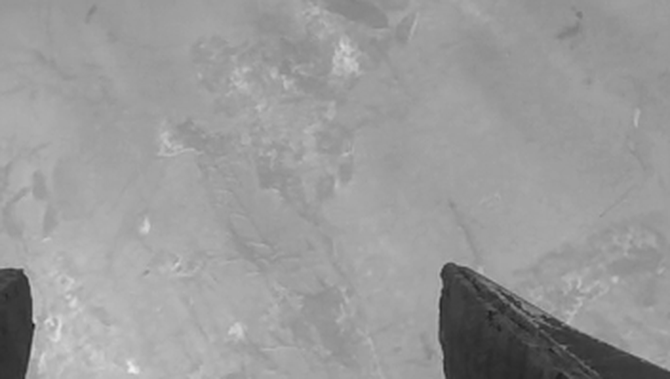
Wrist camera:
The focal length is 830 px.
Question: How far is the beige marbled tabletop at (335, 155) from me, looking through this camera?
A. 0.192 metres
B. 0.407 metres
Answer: B

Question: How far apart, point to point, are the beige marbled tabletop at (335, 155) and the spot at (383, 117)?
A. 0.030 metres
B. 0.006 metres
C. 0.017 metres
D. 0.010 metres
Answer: A

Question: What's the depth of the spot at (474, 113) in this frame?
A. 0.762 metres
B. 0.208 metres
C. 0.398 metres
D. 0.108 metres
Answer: C

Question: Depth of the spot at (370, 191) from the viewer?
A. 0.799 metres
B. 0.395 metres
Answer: B

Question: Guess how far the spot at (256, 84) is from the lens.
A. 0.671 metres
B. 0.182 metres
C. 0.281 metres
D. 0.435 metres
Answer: D

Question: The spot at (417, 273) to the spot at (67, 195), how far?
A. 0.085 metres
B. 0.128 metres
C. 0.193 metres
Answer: C

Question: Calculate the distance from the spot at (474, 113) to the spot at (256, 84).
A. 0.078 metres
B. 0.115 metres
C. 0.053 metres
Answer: B

